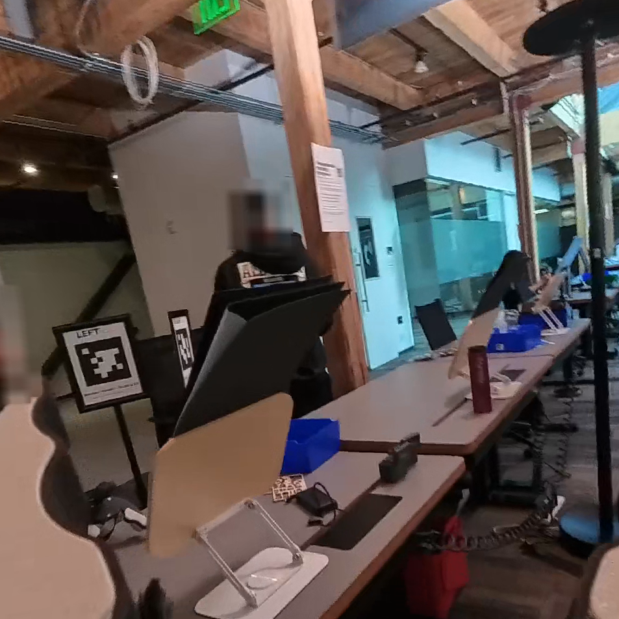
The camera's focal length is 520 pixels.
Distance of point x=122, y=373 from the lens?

1.931 m

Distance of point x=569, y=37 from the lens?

1.924 m

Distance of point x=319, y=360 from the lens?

2.498 m

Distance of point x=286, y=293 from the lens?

0.782 m

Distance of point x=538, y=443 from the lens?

2.730 m

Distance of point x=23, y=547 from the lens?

0.075 m

